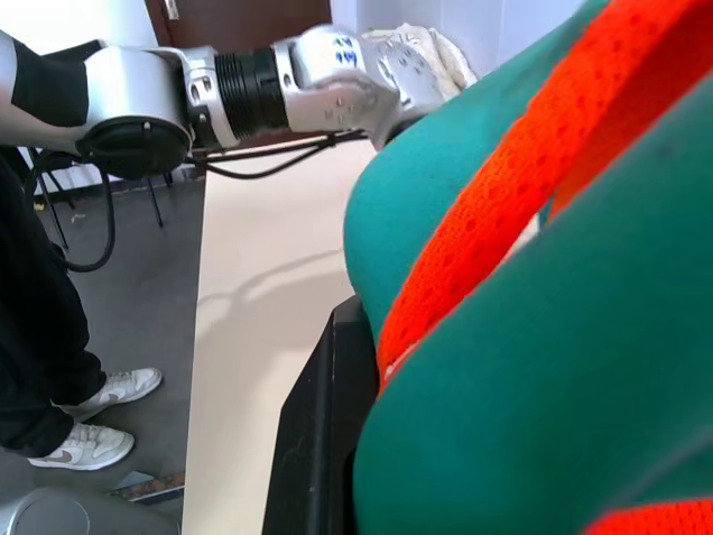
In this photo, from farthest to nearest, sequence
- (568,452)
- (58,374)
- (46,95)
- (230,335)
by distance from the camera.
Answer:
1. (58,374)
2. (230,335)
3. (46,95)
4. (568,452)

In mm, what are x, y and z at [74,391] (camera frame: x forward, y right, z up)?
(933, -607, -268)

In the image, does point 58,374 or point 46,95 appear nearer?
point 46,95

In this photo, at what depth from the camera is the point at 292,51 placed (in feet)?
0.870

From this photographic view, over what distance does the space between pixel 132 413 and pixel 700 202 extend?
1130 millimetres

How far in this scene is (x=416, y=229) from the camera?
66 millimetres

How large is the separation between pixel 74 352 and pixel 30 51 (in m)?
0.854

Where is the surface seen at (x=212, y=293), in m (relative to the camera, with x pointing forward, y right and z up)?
(0.385, -0.126, -0.022)

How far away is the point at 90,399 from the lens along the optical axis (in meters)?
0.960

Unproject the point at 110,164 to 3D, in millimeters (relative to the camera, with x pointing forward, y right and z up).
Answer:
(259, -147, 62)

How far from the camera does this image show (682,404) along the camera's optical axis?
46mm

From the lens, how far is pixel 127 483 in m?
0.870

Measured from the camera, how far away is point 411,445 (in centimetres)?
5.6

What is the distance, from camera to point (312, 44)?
0.854 ft

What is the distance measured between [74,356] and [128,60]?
86.7 cm

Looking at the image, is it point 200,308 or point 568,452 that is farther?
point 200,308

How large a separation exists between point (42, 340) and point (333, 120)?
0.884m

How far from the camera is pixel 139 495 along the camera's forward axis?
842mm

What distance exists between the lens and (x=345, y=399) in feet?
0.208

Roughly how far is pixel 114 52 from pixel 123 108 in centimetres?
3.7

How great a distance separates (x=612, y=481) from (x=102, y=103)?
11.10 inches

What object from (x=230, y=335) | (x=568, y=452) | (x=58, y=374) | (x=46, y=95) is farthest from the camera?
(x=58, y=374)

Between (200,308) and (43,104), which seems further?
(200,308)
